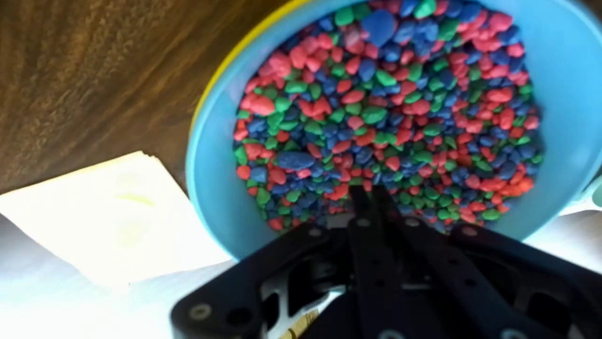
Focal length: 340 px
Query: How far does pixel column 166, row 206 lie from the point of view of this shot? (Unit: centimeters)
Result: ~24.9cm.
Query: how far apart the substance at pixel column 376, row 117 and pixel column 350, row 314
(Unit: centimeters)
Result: ~9.0cm.
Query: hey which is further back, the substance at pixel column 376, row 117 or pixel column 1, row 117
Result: Pixel column 1, row 117.
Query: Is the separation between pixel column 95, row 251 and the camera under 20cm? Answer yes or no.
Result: No.
